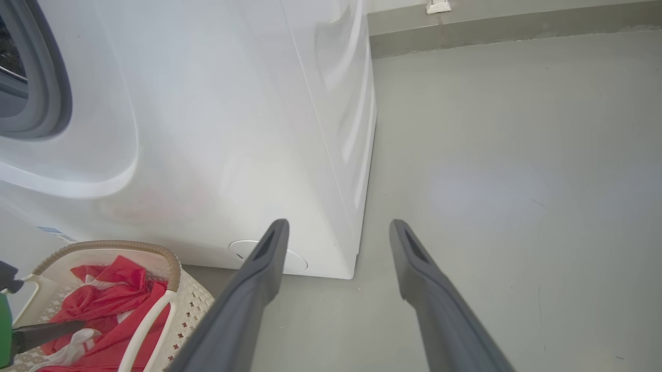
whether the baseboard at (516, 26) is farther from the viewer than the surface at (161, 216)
Yes.

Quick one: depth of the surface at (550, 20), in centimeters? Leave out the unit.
63.8

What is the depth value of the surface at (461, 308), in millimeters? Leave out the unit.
63

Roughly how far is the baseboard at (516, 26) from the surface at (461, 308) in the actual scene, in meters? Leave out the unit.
0.892

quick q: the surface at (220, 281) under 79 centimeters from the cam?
Yes.

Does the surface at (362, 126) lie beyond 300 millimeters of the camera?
Yes.

